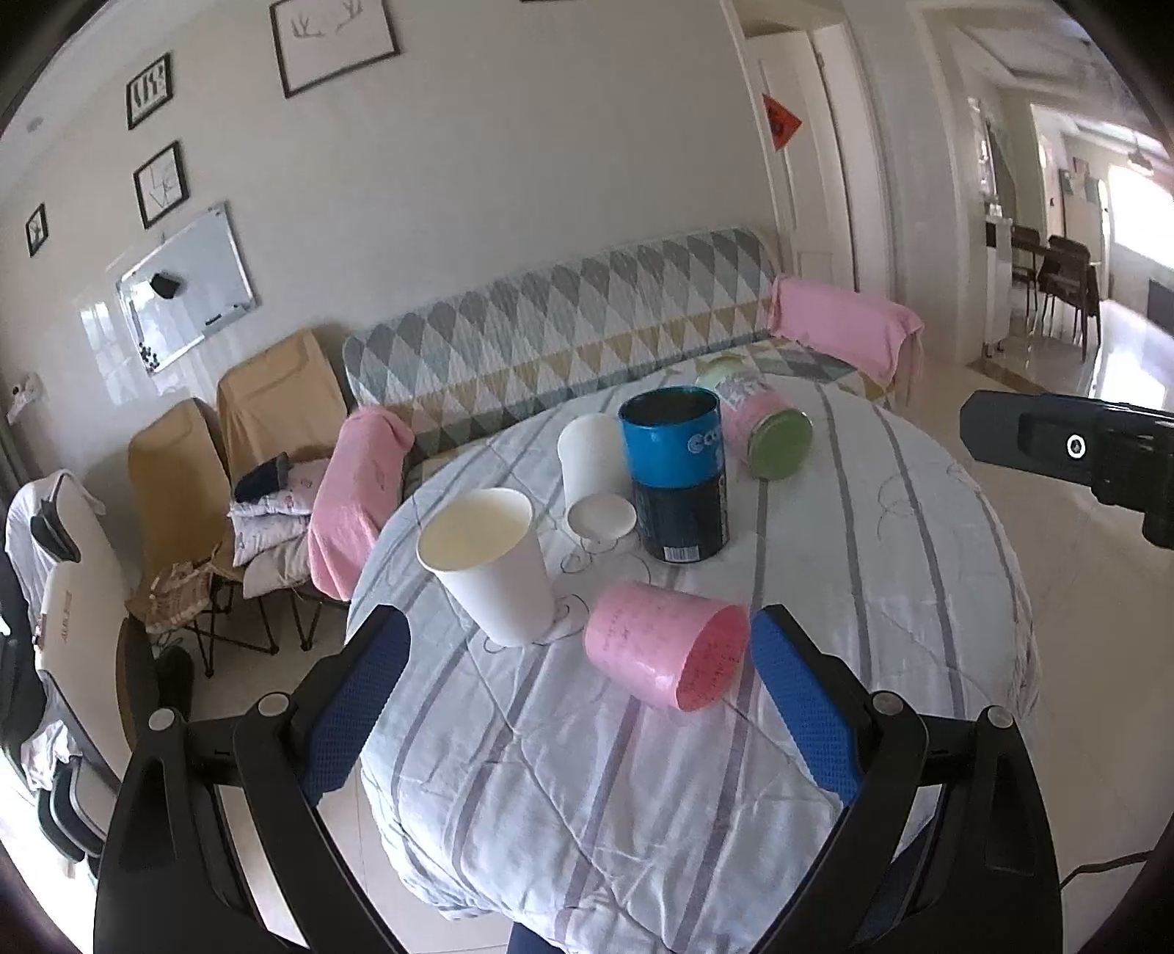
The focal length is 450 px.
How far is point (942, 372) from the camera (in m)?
1.839
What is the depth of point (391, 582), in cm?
36.1
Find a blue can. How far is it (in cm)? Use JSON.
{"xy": [670, 425], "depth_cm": 25.4}
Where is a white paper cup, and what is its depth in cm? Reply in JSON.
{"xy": [499, 597], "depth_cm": 24.8}
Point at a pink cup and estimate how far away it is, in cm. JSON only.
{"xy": [670, 647], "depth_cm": 19.5}
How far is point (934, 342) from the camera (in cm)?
190.8
